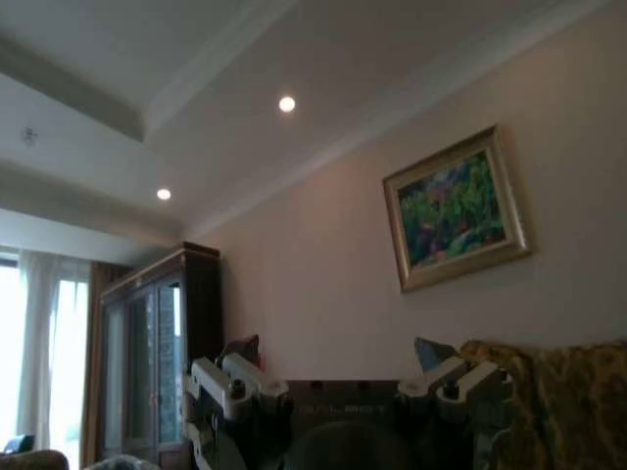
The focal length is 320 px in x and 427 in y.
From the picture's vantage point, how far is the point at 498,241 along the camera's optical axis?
1971 millimetres

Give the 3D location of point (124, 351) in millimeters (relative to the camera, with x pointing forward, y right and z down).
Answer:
(3311, -2007, 874)

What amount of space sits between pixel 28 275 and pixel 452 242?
163.23 inches

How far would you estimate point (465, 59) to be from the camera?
2181 millimetres

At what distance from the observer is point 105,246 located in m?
3.369

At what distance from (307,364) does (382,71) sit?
1.770 m

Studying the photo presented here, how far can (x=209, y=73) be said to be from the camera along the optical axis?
210.8cm

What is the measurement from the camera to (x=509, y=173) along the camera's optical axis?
77.57 inches

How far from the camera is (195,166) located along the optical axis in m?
2.886

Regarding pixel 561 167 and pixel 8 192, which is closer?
pixel 561 167

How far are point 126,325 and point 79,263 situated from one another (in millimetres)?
970

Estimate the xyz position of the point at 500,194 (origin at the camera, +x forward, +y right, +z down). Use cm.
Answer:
(198.8, 115.1, -21.4)

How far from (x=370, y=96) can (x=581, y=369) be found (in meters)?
1.822

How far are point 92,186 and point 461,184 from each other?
308.9cm

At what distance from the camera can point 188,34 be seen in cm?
198.7

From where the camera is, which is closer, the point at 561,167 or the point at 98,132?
the point at 561,167

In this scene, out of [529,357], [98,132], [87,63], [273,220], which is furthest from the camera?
[273,220]

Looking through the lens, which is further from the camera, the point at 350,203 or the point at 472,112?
the point at 350,203

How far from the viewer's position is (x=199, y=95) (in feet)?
7.262

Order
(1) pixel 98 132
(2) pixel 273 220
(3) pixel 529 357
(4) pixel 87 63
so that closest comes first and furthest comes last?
(3) pixel 529 357, (4) pixel 87 63, (1) pixel 98 132, (2) pixel 273 220

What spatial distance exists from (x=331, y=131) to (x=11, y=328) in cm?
353.8

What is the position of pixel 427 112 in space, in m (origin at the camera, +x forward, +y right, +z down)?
(2.324, 0.812, -0.701)

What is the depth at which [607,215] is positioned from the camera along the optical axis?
1699 mm
